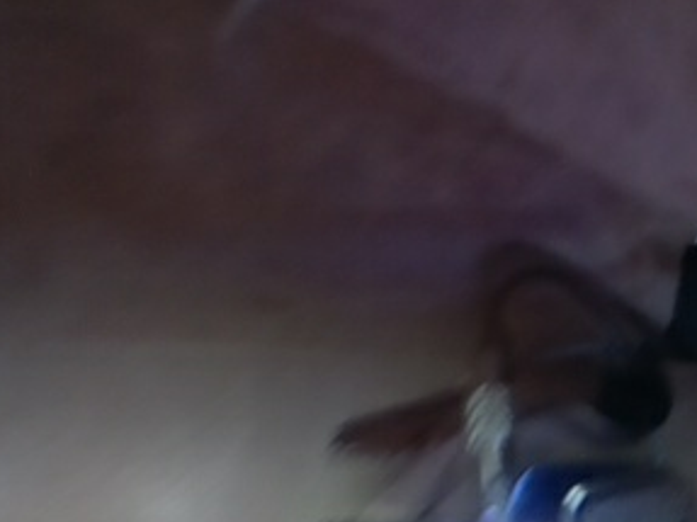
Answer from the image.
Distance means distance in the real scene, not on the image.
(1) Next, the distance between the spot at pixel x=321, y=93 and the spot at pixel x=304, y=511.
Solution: 5.4 centimetres
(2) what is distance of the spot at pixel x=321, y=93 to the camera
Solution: 10.9 centimetres
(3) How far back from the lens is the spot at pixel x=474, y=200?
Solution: 11.6 centimetres
